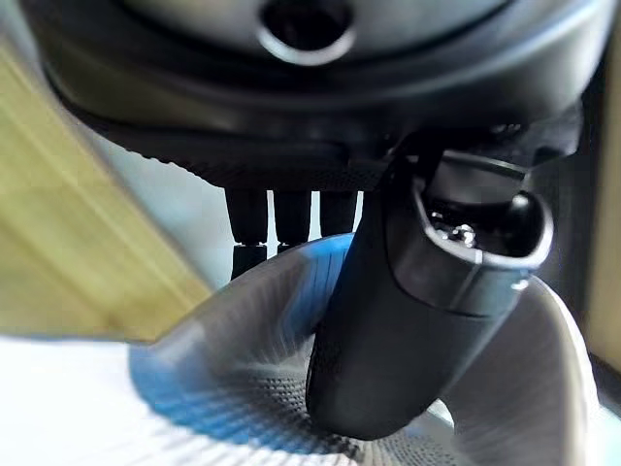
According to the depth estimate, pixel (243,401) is 7.7 centimeters from the camera.
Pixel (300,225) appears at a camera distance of 14.0 centimeters.
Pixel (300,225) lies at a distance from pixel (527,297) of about 9.3 centimeters.
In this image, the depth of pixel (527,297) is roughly 8.5 centimeters.
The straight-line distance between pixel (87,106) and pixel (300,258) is 6.1 centimeters.
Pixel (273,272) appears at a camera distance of 9.1 centimeters.
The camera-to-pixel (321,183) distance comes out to 8.0 centimeters.
